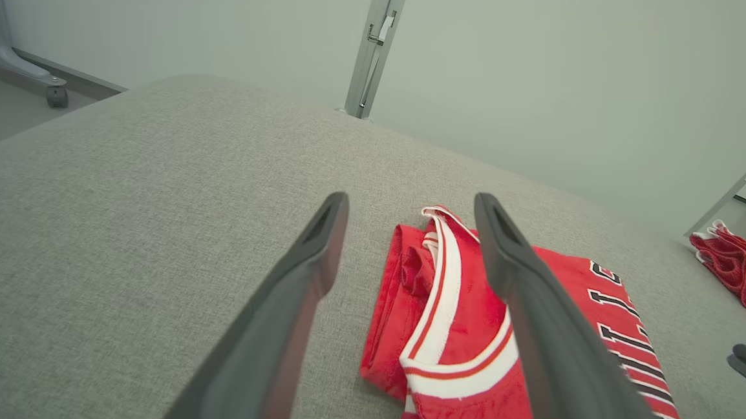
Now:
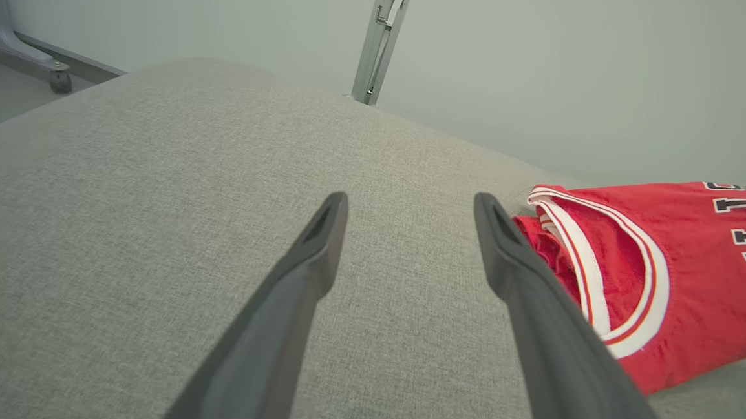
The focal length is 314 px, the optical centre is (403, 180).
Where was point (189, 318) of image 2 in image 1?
[193, 316]
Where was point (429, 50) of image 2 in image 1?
[419, 66]
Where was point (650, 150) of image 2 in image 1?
[632, 160]
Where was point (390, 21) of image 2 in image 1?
[381, 37]
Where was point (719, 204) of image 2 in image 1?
moved
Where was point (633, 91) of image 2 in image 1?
[613, 104]
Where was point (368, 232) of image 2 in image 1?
[359, 237]
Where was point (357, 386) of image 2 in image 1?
[349, 376]
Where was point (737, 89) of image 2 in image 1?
[713, 100]
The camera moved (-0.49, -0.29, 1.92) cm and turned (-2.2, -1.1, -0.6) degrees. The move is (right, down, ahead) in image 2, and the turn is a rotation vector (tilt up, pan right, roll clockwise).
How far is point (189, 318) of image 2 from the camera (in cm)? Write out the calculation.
Match in image 1: (193, 316)
Lens distortion: too large to triangulate
Estimated depth ≈ 15.8 cm
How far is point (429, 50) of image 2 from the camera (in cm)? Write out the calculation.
Match in image 1: (419, 66)
Lens distortion: small
Without the rotation = (419, 66) rotated by (2.2, 1.1, 0.6) degrees = (427, 52)
Shift in x = 427 - 429 = -2 px, too small to triangulate
Estimated depth ≈ 65.9 cm
